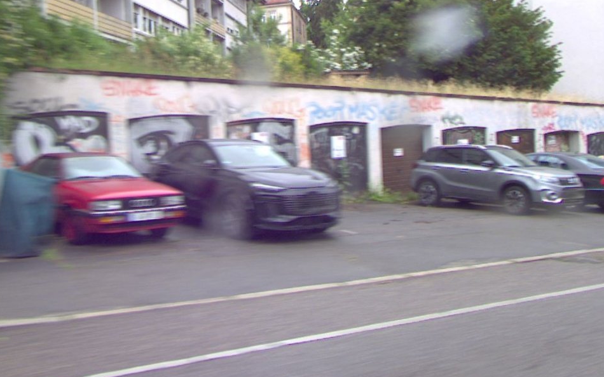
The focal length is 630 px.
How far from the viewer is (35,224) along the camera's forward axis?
8.31 m

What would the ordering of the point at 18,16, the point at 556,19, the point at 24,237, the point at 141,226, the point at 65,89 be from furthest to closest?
the point at 556,19 > the point at 65,89 > the point at 18,16 > the point at 141,226 > the point at 24,237

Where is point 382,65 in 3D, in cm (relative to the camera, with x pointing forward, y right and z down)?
(2803, 346, -523)

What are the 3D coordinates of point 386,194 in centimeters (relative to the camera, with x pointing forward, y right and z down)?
(1844, 233, 13)

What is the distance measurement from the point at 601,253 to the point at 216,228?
19.6 feet

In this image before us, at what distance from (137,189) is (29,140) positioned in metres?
4.58

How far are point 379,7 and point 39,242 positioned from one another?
20440 mm

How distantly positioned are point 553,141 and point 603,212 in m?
9.22

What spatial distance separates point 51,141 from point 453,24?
57.8 ft

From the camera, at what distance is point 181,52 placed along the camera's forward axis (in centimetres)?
2004

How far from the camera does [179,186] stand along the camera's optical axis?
931cm

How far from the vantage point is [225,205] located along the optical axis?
10.6m

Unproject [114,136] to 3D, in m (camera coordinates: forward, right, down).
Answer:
(13.34, -4.14, -1.10)

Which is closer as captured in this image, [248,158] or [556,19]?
[248,158]

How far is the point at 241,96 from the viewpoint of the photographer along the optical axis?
15338 millimetres

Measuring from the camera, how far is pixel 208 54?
21.1 metres

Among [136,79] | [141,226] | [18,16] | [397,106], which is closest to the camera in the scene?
[141,226]

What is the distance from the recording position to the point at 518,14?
93.5 feet

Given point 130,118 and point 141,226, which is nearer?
point 141,226

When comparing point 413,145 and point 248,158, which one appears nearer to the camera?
point 248,158

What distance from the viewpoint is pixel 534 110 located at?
74.6 ft

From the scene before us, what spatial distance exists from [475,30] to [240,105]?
15.1 metres

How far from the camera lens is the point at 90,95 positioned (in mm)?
12952
